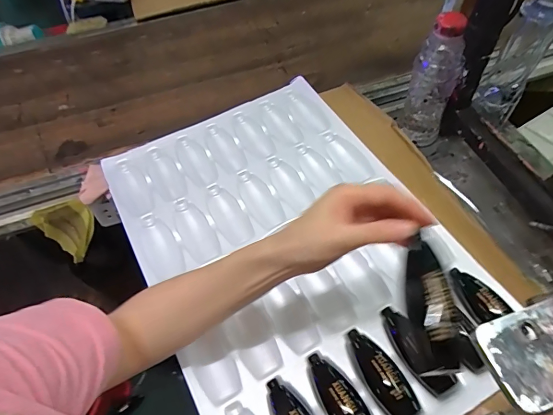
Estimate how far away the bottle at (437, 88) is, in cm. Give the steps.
Edge pixels: (457, 11), (410, 140)
Physical size ≈ 20.4 cm
Size in pixels = √((457 − 410)² + (140 − 11)²) = 137 px
Focal length ≈ 390 px
Distance = focal length × physical size / size in pixels = 390 × 20.4 / 137 = 58.1 cm
